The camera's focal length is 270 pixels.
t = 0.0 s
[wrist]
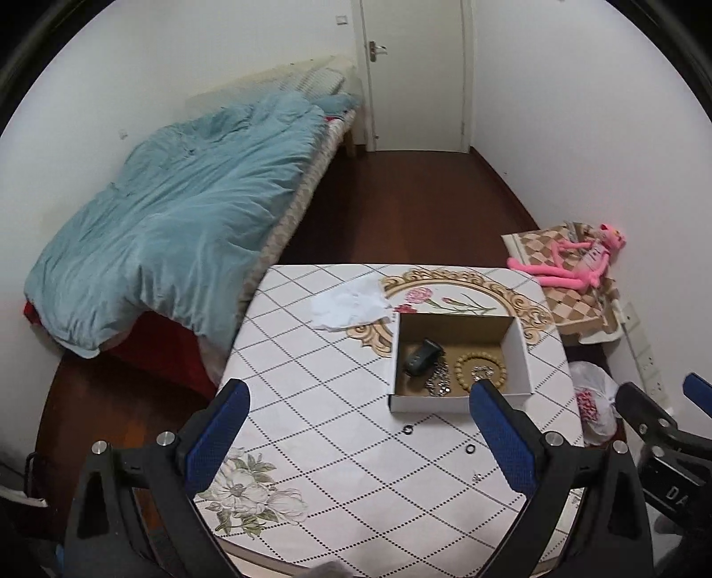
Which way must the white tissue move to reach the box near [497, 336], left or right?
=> right
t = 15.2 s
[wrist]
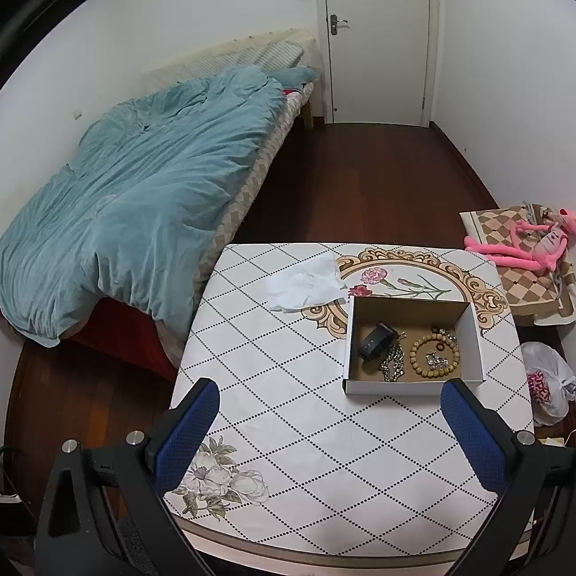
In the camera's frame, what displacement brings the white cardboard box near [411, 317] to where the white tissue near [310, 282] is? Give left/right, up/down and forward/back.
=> 153 mm to the left; 54 mm up; 68 mm forward
